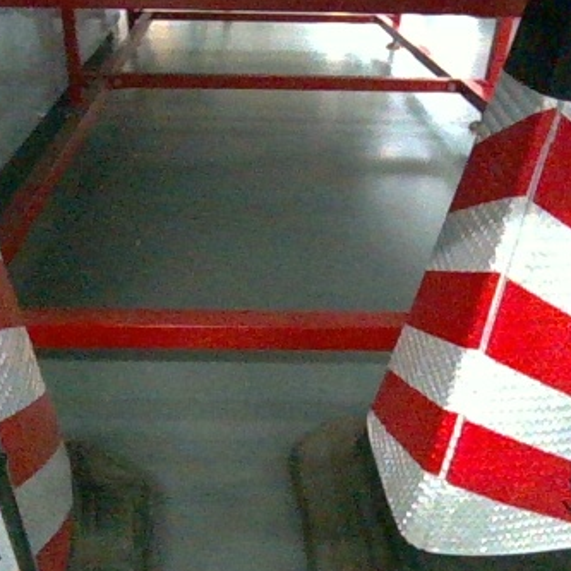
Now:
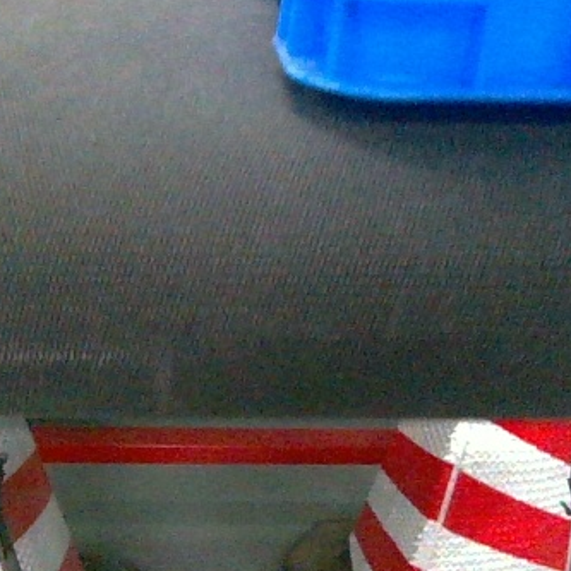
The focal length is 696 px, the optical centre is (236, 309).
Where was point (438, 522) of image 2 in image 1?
[479, 349]
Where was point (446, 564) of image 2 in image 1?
[488, 404]
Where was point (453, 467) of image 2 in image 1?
[499, 277]
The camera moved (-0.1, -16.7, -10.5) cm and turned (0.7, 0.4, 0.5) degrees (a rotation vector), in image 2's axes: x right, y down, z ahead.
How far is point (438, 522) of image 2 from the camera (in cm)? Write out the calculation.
Same point in image 1: (479, 349)
Lens distortion: small
With the camera's turn undone = (479, 349) rotated by (-0.7, -0.4, -0.5) degrees = (474, 355)
Parallax in y = 355 - 522 = -167 px
Pixels from centre = 355 - 309 = 46 px
Depth = (focal length · move down - pixels from centre · move ahead) / parallax = (696 · (-16.7) - 46 · (-10.5)) / (-167) = (-11623.2 - (-483)) / (-167) = -11140.2 / (-167) = 66.7 cm
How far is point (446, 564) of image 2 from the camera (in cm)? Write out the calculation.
Same point in image 1: (488, 404)
Lens distortion: small
With the camera's turn undone = (488, 404) rotated by (-0.7, -0.4, -0.5) degrees = (484, 410)
Parallax in y = 410 - 564 = -154 px
Pixels from centre = 410 - 309 = 101 px
Depth = (focal length · move down - pixels from centre · move ahead) / parallax = (696 · (-16.7) - 101 · (-10.5)) / (-154) = (-11623.2 - (-1060.5)) / (-154) = -10562.7 / (-154) = 68.6 cm
